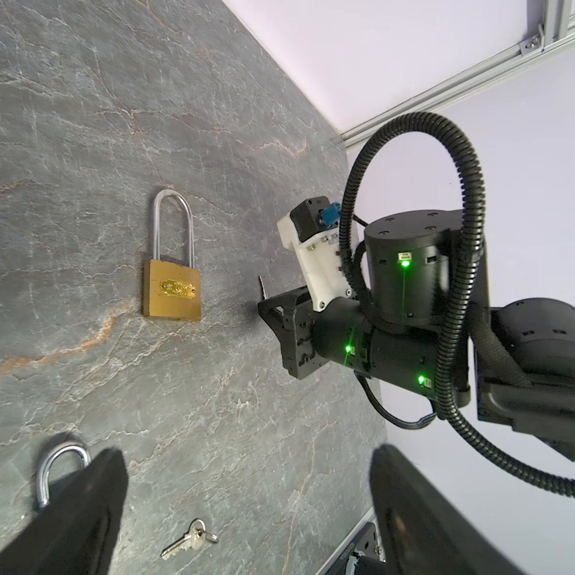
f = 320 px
If you cut the photo in half but wanted to keep the silver shackle at [165, 192], which half would you throw away, left or right?
(A) right (B) left
Answer: A
If the robot collected items in top-down order as shown in the photo, which of the brass padlock at [171, 282] or the silver shackle at [165, 192] would be collected earlier?
(A) the silver shackle (B) the brass padlock
Answer: A
Which half of the picture (left or right) would you mask so that the silver shackle at [165, 192] disappears?
(A) left (B) right
Answer: A
Say someone nudges the brass padlock at [171, 282] straight toward the middle of the picture. Would it slide right or left?
(A) left (B) right
Answer: B
